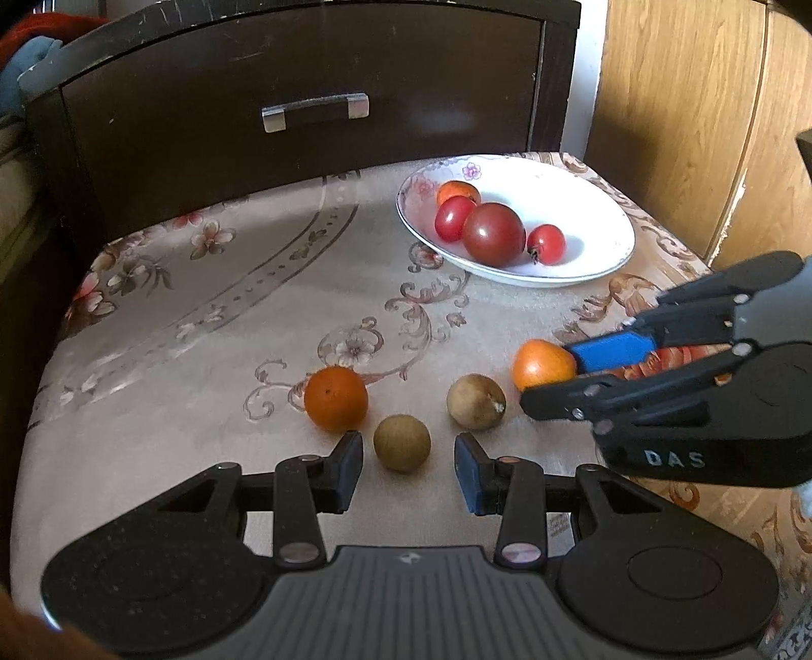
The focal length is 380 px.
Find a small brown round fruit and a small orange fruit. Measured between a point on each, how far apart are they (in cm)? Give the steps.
Small brown round fruit: pixel (475, 402), depth ≈ 17.2 cm
Small orange fruit: pixel (449, 189), depth ≈ 27.1 cm
Gap in the image plane ≈ 14.8 cm
Depth gap = 27.1 - 17.2 = 9.9 cm
Total distance = sqrt(gap in the image plane^2 + depth gap^2) = sqrt(14.8^2 + 9.9^2) = 17.8 cm
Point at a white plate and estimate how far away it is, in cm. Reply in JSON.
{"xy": [542, 193], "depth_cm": 30.7}
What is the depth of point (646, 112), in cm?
58.2
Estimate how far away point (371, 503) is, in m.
0.16
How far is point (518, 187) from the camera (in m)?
0.31
